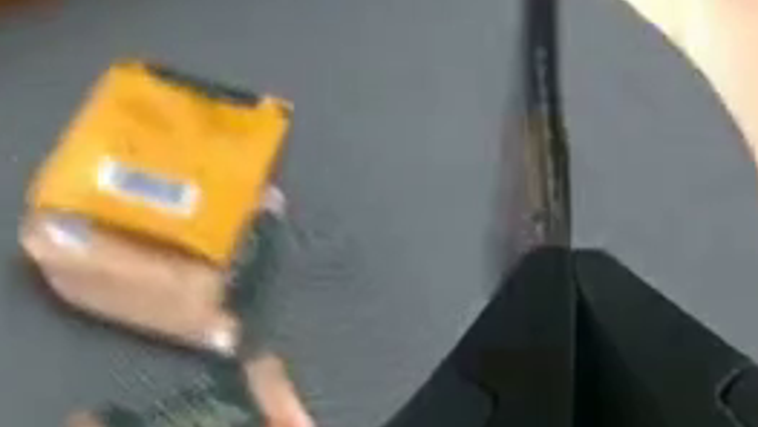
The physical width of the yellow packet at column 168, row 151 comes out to 3 inches.
